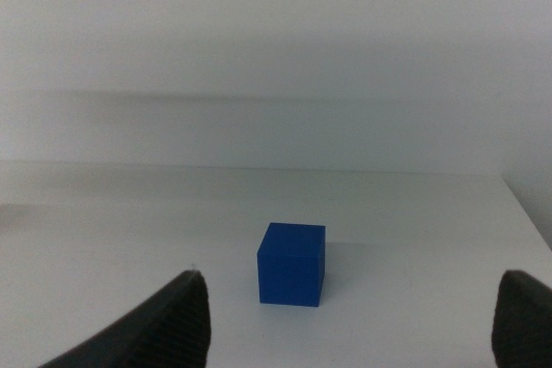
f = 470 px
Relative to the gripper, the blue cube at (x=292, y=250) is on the left.
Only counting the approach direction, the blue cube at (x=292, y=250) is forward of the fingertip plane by 23.6 centimetres.
